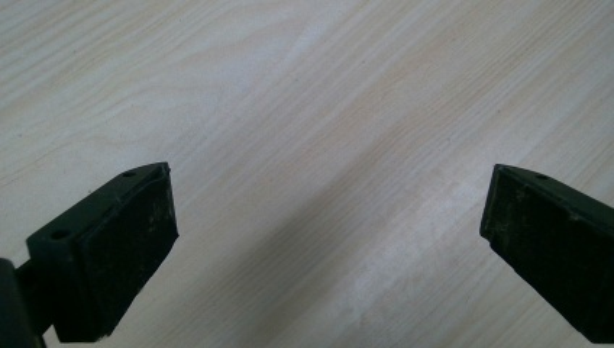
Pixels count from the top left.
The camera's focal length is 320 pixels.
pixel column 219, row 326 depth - 14.1 centimetres
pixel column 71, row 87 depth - 15.2 centimetres
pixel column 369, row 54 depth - 16.9 centimetres
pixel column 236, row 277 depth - 14.6 centimetres
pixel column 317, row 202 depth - 15.4 centimetres
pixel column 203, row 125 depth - 15.5 centimetres
